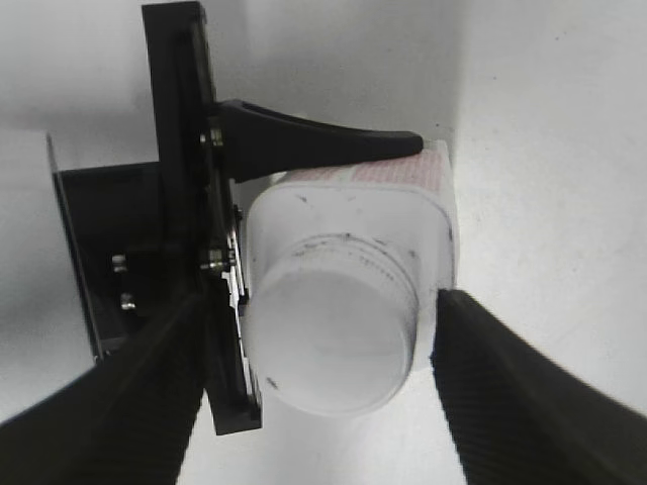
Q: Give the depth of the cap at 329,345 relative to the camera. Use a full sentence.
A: The cap at 329,345 sits 4.2 inches from the camera.
